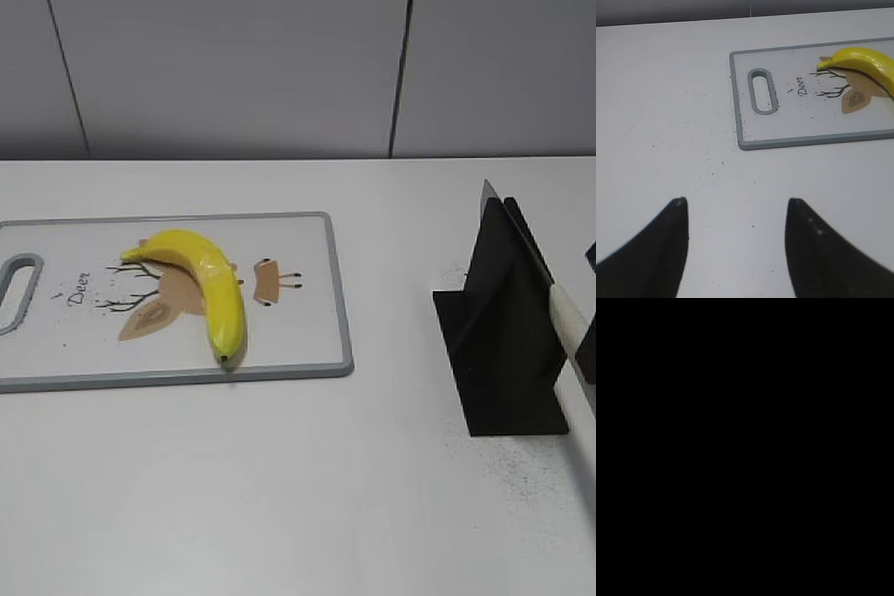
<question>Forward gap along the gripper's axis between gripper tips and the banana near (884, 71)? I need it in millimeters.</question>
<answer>The banana near (884, 71) is 366 mm ahead.</answer>
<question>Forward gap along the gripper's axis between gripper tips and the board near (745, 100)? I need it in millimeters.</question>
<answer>The board near (745, 100) is 368 mm ahead.</answer>
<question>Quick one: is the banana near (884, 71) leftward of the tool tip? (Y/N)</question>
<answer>N.</answer>
